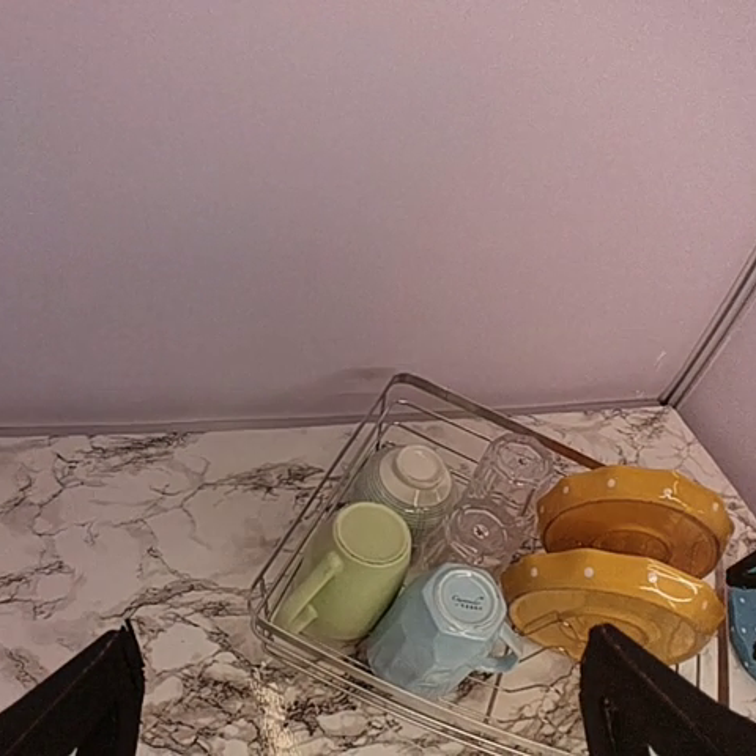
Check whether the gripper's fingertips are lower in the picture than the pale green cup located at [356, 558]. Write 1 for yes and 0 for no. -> 1
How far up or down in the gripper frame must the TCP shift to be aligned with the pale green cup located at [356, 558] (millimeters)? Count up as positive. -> -163
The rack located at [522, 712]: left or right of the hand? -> right
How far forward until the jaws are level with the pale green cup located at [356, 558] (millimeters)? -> 206
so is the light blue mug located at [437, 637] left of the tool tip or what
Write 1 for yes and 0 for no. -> 0
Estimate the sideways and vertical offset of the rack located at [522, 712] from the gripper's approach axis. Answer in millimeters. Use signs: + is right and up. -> 148, -342
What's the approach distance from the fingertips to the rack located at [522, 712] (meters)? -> 0.180
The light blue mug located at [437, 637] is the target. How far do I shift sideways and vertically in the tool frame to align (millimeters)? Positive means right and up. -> 51, -189
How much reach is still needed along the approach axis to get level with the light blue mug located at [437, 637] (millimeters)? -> 157
